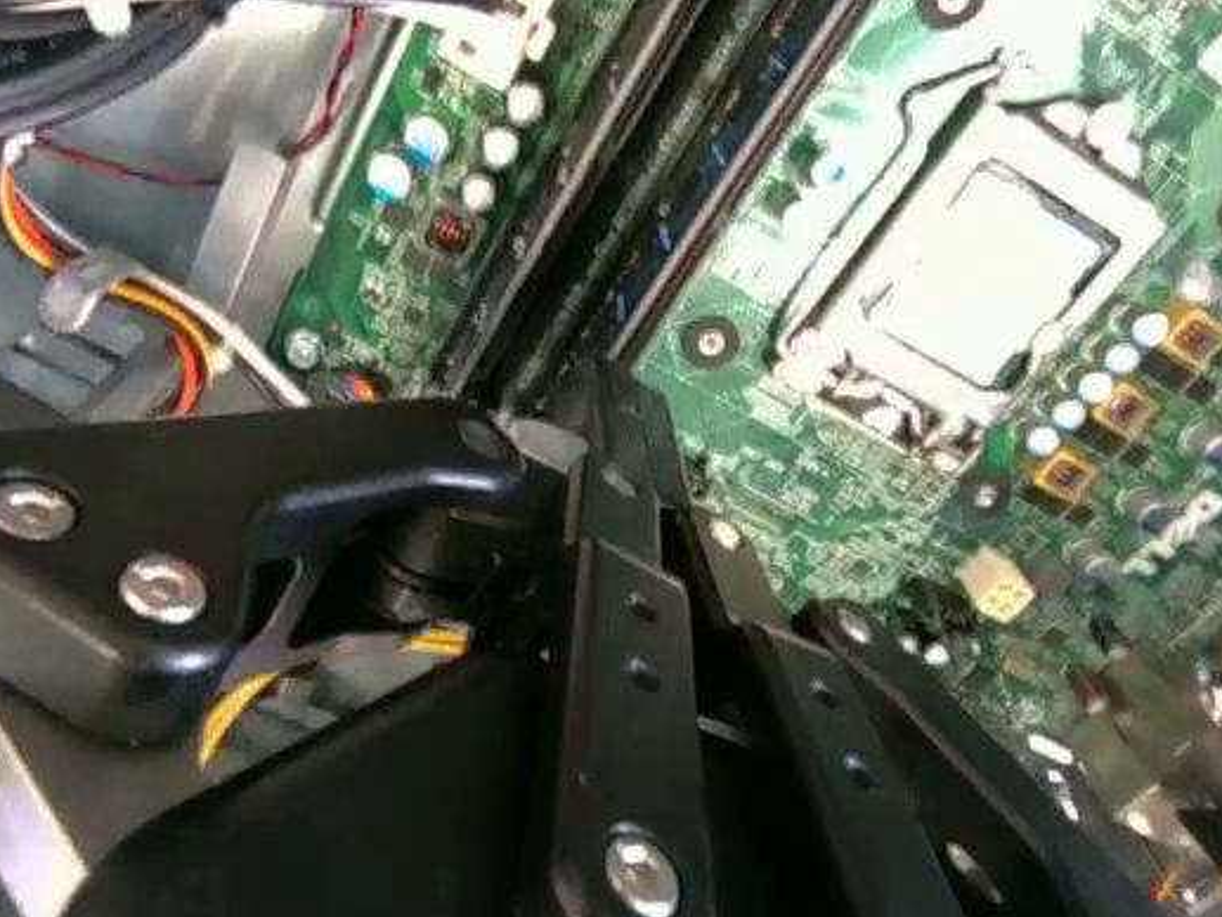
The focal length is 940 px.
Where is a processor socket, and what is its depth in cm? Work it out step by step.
Pixel: (972, 275)
Edge pixels: (854, 418), (1069, 142)
Span in the image = √((1069 − 854)² + (418 − 142)²) = 350 px
True span ≈ 6.5 cm
Depth = focal length × true span / span in the image = 940 × 6.5 / 350 = 17.5 cm
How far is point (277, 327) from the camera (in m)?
0.197
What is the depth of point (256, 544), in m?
0.087
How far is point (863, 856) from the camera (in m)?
0.075
